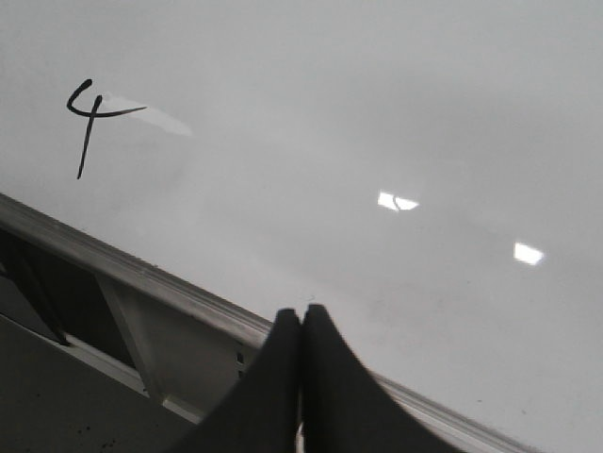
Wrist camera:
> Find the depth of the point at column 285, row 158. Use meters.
approx. 0.268 meters
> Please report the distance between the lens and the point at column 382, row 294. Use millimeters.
approx. 259 millimeters
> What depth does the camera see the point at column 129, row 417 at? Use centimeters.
approx. 102.9 centimeters
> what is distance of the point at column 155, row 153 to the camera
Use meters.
approx. 0.293 meters
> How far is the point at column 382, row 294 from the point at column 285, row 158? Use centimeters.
approx. 9.6 centimeters
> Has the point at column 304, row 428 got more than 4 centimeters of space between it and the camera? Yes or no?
yes
